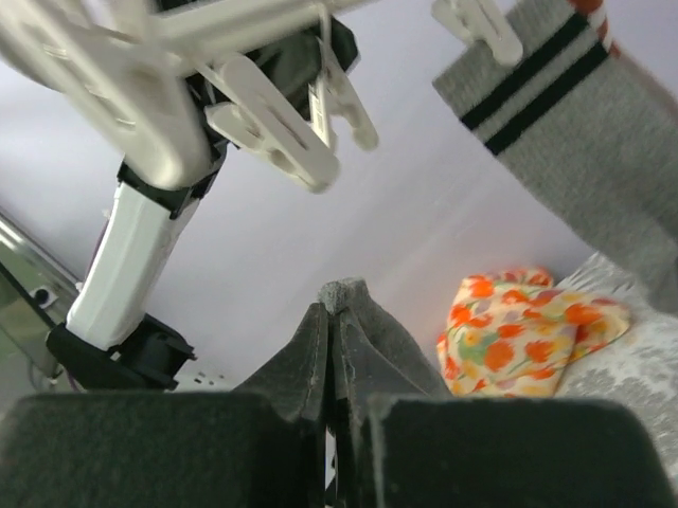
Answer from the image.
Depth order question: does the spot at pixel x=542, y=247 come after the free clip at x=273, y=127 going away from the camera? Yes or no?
Yes
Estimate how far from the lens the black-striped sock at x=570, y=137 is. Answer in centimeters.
23.2 cm from the camera.
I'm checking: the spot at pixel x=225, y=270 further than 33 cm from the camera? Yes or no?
Yes
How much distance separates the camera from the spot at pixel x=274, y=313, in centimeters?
Close to 80.7 cm.
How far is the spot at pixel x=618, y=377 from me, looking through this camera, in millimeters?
484 mm or so.
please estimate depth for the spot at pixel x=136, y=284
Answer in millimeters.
Maybe 424 mm.
